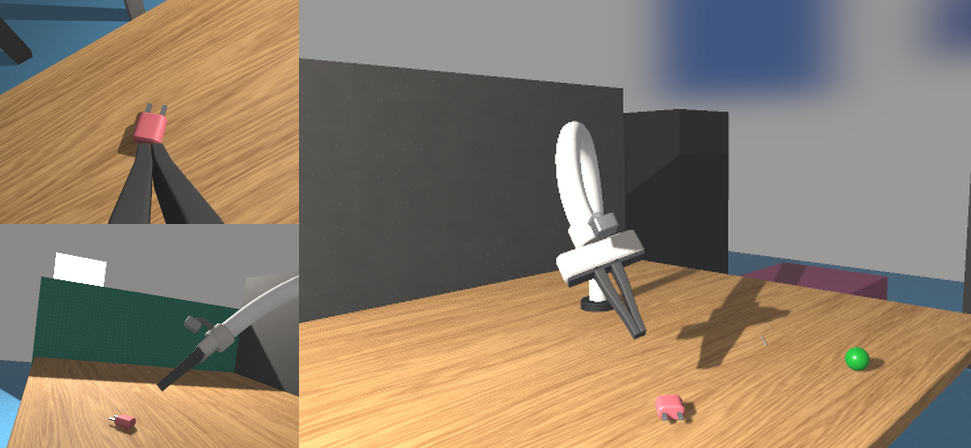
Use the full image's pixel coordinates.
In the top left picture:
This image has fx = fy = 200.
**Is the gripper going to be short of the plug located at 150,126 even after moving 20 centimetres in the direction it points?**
no

